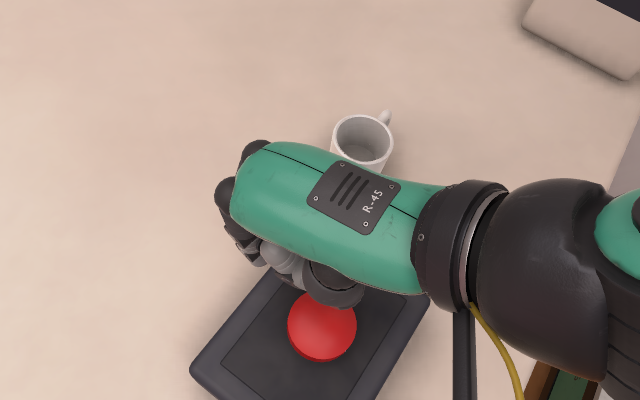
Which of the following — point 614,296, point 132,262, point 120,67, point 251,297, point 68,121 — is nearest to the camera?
point 614,296

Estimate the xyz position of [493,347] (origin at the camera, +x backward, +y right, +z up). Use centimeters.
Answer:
(-46.2, 17.7, -15.1)

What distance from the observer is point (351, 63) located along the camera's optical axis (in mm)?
630

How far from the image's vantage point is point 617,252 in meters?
0.15

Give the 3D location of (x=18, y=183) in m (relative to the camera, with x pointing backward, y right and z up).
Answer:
(-0.487, -0.324, 0.018)

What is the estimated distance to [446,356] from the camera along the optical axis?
45.2cm

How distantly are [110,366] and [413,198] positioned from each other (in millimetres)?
338

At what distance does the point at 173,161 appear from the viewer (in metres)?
0.52

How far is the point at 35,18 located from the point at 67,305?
0.41m

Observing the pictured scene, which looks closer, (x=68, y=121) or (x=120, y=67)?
(x=68, y=121)

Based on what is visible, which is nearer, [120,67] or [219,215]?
[219,215]

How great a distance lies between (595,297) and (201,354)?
0.30m

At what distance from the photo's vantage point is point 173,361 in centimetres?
42.1

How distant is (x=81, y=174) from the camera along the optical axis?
0.50m

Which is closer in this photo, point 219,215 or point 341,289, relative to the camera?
point 341,289

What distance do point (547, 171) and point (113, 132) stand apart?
53.7 cm

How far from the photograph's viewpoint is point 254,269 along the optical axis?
18.58 inches

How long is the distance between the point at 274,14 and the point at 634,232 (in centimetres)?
60.7

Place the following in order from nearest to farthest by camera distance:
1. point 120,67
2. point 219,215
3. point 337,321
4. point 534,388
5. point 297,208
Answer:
point 297,208 → point 337,321 → point 219,215 → point 120,67 → point 534,388

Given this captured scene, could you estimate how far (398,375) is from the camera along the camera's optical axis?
438 mm

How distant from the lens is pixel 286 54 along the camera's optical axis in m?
0.62

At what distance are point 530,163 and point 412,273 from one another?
438mm

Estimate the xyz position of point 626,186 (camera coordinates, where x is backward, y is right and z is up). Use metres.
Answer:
(-1.094, 0.741, 0.033)
